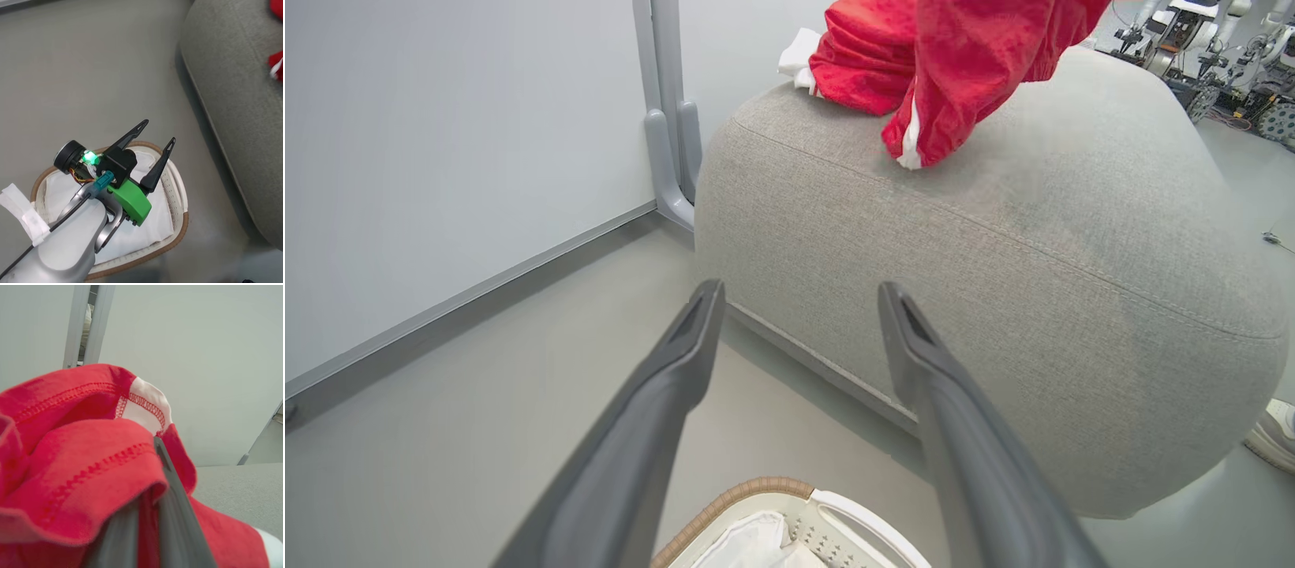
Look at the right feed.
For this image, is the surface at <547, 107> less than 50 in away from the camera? Yes
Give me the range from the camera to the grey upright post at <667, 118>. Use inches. About 24.7 in
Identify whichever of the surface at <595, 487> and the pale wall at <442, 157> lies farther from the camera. The pale wall at <442, 157>
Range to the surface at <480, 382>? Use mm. About 432 mm
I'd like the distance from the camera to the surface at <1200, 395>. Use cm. About 24.7 cm
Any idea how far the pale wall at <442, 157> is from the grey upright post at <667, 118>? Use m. About 0.309 m
